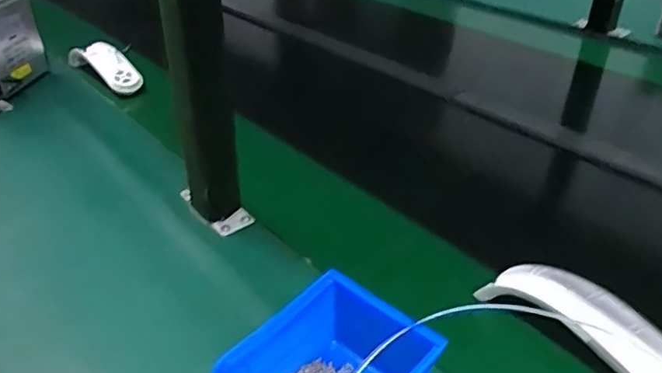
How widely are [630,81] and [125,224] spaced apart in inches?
37.69

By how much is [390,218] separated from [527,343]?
21.2 centimetres

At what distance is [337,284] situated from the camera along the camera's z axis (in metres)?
0.435

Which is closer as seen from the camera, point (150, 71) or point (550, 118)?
point (150, 71)

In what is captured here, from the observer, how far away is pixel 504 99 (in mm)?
1240

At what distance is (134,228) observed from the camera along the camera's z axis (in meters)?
0.652

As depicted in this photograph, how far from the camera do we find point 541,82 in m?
1.192

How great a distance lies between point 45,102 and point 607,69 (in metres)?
1.026

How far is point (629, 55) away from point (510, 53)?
0.231 meters

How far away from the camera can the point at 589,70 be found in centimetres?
113.2

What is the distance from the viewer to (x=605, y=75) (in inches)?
43.75

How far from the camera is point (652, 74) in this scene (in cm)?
105.9

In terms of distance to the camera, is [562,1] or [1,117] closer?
[1,117]

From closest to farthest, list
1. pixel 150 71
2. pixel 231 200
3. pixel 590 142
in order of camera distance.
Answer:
pixel 231 200
pixel 150 71
pixel 590 142

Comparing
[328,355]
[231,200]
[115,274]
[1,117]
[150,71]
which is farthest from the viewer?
[150,71]

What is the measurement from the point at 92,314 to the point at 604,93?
1.007m

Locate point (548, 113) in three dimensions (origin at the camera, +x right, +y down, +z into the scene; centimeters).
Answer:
(46.0, -15.6, 119.9)

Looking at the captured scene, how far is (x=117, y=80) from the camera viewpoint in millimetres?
864

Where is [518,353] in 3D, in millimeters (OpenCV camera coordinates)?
(153, 136, 470)

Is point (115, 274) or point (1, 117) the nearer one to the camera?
point (115, 274)

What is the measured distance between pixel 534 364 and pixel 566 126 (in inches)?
32.77

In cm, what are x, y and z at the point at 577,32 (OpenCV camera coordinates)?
(49.4, -31.1, 112.6)

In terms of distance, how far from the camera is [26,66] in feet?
2.739
